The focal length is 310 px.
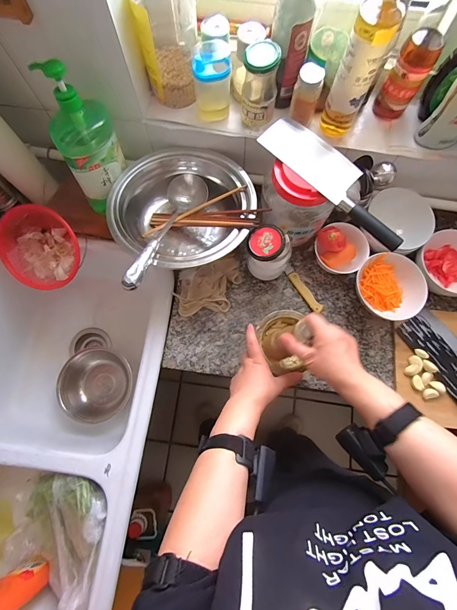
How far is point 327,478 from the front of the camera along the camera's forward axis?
47.1cm

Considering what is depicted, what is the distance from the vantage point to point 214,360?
0.629m

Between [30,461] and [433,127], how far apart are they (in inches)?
37.02

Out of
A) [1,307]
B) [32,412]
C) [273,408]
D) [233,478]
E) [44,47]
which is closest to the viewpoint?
[233,478]

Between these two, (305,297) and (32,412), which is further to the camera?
(32,412)

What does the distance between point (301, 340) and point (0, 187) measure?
66.0 centimetres

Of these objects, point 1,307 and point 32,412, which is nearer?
point 1,307

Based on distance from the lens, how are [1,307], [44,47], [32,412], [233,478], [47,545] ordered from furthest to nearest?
[32,412], [1,307], [47,545], [44,47], [233,478]

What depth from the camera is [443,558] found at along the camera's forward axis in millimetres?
253

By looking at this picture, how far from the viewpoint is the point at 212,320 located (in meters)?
0.648

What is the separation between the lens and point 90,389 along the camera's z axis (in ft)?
2.565

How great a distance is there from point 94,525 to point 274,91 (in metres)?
0.826

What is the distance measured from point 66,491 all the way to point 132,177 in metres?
0.589

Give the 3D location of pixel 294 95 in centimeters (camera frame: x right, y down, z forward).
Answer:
(11.3, -36.0, 52.9)

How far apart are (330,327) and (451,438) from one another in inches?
7.50

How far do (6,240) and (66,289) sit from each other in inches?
9.82

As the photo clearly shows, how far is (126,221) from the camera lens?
1.912ft

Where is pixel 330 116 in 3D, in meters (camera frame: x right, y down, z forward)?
(0.181, -0.335, 0.551)

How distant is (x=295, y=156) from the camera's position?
20.58 inches

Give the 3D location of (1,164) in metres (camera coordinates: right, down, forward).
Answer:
(-0.430, -0.266, 0.585)

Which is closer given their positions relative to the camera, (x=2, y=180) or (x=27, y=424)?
(x=2, y=180)

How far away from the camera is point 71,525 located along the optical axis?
563mm

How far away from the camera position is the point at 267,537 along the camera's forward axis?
302mm
